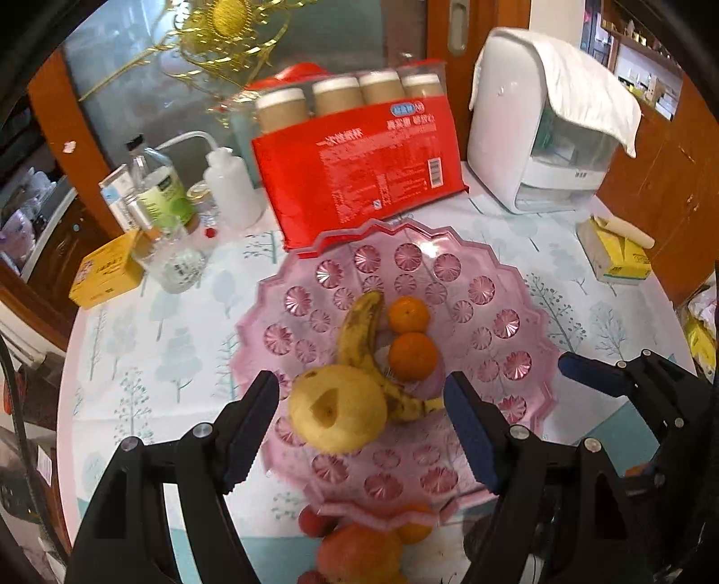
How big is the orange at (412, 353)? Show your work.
Actual span: about 4.4 cm
Endpoints: (412, 332), (412, 381)
Apparent span = 381 - 332 = 49 px
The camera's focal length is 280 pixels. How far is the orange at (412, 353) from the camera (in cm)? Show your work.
Distance from the camera = focal length * actual span / apparent span = 280 * 4.4 / 49 = 25.1 cm
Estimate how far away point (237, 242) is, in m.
0.377
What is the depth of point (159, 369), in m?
0.275
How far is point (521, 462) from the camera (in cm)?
5.9
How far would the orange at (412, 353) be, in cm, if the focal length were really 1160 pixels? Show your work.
Distance from the camera = focal length * actual span / apparent span = 1160 * 4.4 / 49 = 104.2 cm
